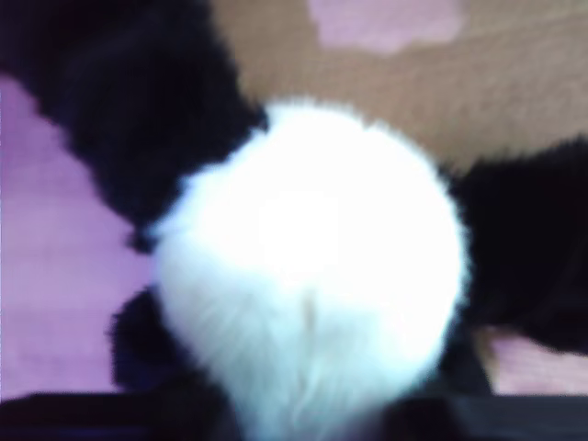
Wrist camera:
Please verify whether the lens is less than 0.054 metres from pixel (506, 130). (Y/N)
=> N
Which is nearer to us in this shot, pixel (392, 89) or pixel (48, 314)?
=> Of pixel (392, 89) and pixel (48, 314), the shallower in depth is pixel (392, 89).
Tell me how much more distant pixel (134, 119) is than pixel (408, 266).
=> From the camera, pixel (134, 119) is more distant than pixel (408, 266) by 0.032 metres.
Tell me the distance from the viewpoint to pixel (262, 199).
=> The scene depth at pixel (262, 199) is 0.088 metres.
